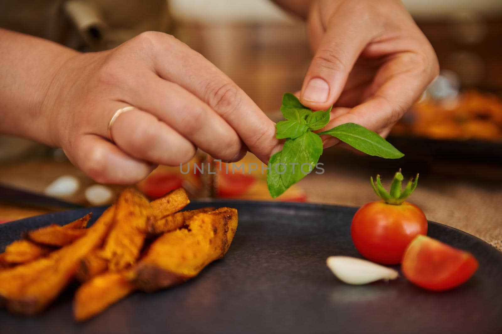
**Give me the depth of the fried sweet potato wedge at (185, 251). Answer in a sentence.**
The fried sweet potato wedge at (185, 251) sits about 29.0 centimetres away.

**How far should the jaws open to grab the cherry tomato at (388, 223)? Tell me briefly.**
About 3.5 centimetres.

**Give the true size of the gold wedding ring at (115, 119) along its longest axis. Answer in a sentence.**
My estimate is 1.8 centimetres.

**Jaw opening for the garlic clove at (359, 270)? Tell me briefly.**
Roughly 1.2 centimetres.

**How big is the garlic clove at (359, 270) along its longest side? Answer in a sentence.**
My estimate is 3.3 centimetres.

